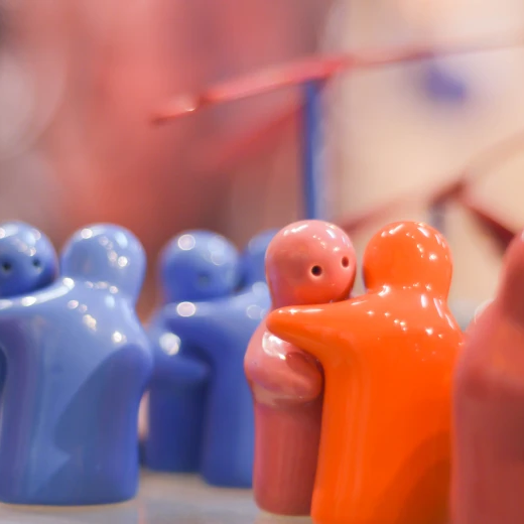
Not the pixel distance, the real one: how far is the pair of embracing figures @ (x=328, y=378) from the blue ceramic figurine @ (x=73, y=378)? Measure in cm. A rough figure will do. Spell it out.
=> Nine centimetres
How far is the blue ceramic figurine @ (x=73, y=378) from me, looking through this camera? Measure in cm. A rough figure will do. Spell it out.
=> Forty-one centimetres
